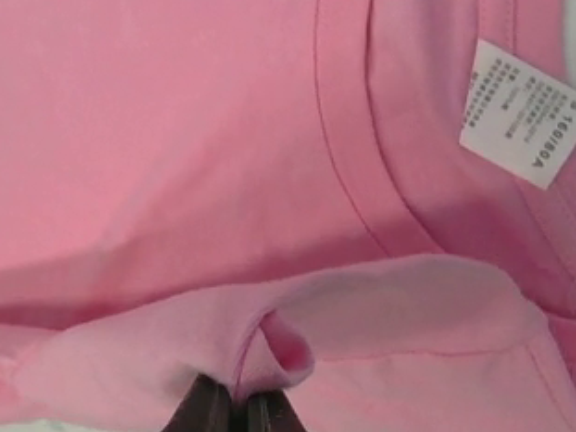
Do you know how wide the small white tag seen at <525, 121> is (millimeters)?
37 mm
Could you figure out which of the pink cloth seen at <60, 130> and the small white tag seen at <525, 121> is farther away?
the pink cloth
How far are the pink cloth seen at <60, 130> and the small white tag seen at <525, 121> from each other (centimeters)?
20.2 cm
